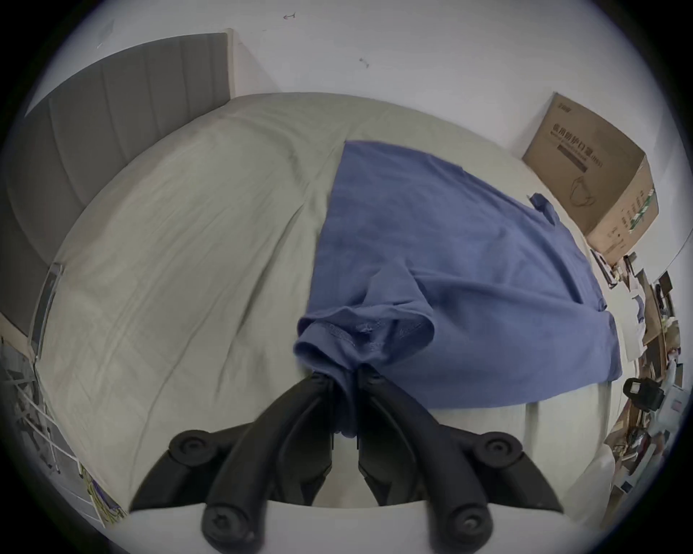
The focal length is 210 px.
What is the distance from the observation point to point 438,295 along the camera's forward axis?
0.154 metres

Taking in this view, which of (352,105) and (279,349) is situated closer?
(279,349)

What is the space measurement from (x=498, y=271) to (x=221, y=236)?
281 mm

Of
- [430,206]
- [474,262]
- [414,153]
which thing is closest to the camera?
[474,262]

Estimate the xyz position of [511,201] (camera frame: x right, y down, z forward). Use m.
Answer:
(0.289, -0.133, 0.267)

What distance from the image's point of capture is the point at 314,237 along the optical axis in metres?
0.178

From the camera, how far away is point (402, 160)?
0.263 m

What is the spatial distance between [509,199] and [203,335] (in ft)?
1.489

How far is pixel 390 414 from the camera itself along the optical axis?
60 mm

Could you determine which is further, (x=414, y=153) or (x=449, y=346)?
(x=414, y=153)

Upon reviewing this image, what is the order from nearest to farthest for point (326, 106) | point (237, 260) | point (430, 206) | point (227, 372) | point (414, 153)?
point (227, 372), point (237, 260), point (430, 206), point (414, 153), point (326, 106)

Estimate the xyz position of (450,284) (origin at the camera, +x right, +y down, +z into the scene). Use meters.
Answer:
(0.085, 0.005, 0.155)

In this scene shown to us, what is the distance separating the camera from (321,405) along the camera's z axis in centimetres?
7.4

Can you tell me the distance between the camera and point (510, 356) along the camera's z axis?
127 millimetres

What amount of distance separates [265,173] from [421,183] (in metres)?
0.201

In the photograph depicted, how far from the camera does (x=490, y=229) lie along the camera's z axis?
21.9 centimetres

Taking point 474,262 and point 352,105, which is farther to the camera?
point 352,105

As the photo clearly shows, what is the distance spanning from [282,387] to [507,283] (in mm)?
226

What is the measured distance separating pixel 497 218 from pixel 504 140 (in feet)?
3.107

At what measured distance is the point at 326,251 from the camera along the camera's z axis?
0.559 feet

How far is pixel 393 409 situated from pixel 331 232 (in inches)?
5.97

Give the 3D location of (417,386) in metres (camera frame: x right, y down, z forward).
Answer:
(0.046, 0.072, 0.118)

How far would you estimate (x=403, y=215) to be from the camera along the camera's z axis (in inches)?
8.08
